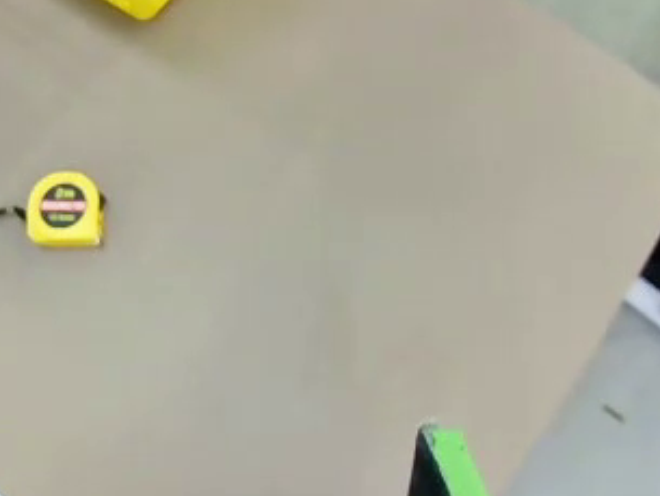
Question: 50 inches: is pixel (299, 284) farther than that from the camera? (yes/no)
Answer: No

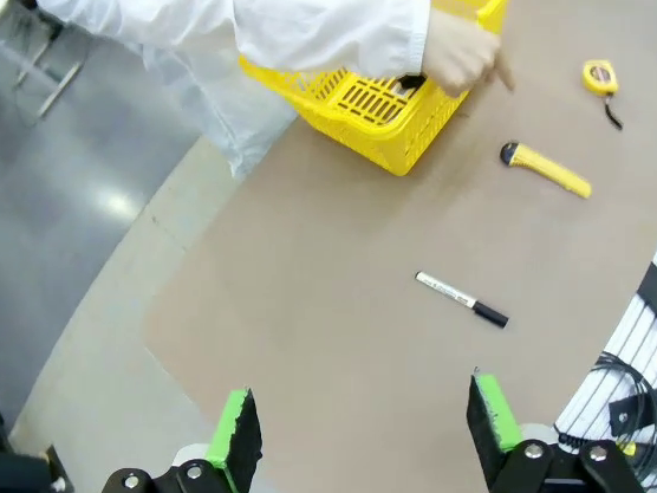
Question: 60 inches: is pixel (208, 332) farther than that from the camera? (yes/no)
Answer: No

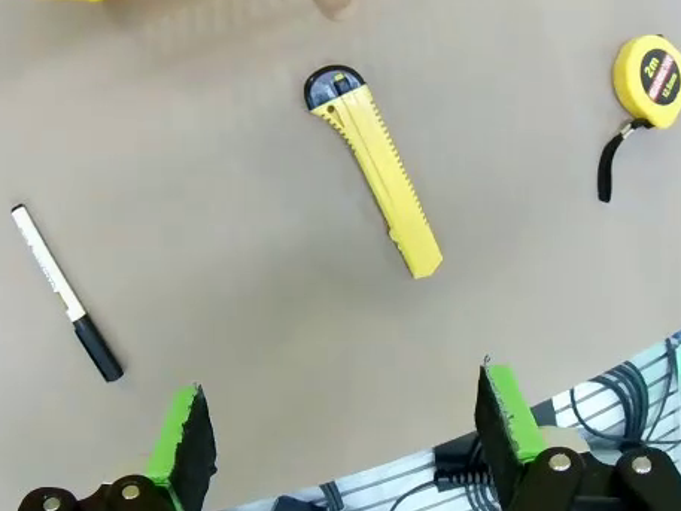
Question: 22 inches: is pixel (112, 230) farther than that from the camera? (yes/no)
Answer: No

